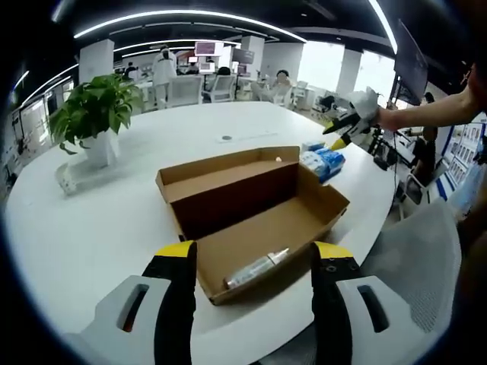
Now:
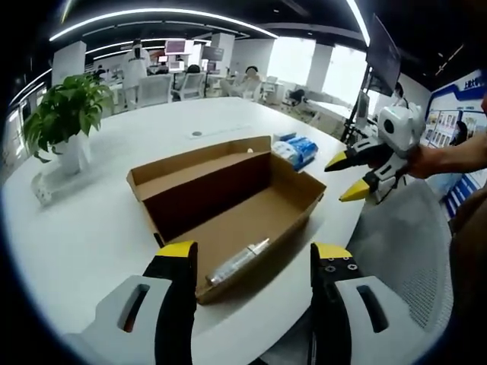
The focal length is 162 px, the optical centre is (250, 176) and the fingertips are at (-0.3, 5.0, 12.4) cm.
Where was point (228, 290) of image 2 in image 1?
[244, 294]
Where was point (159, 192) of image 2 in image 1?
[187, 195]
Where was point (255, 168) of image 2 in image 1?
[282, 177]
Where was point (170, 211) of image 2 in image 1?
[196, 214]
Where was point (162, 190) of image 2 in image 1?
[191, 194]
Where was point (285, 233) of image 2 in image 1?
[306, 244]
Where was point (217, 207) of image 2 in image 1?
[241, 214]
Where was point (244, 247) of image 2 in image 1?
[263, 254]
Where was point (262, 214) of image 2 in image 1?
[285, 224]
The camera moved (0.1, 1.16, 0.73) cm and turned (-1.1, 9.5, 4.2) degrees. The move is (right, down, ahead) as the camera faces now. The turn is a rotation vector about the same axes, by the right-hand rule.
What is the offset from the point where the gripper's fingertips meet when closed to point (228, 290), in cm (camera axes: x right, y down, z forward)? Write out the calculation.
Match in image 1: (244, 294)
Lens distortion: too large to triangulate
Estimated depth ≈ 19.8 cm
Right of the camera ≈ -3.2 cm
Down from the camera ≈ 17.2 cm
Offset = (right, down, depth) - fingertips = (-3.2, 17.2, 19.8) - (-0.3, 5.0, 12.4) = (-2.9, 12.2, 7.4) cm
Between the fingers? no
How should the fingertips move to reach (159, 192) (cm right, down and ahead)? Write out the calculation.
Match in image 1: (187, 195)
Lens distortion: too large to triangulate
Estimated depth ≈ 21.2 cm
Right of the camera ≈ -13.4 cm
Down from the camera ≈ 2.3 cm
Offset = (right, down, depth) - fingertips = (-13.4, 2.3, 21.2) - (-0.3, 5.0, 12.4) = (-13.1, -2.7, 8.8) cm
Between the fingers? no
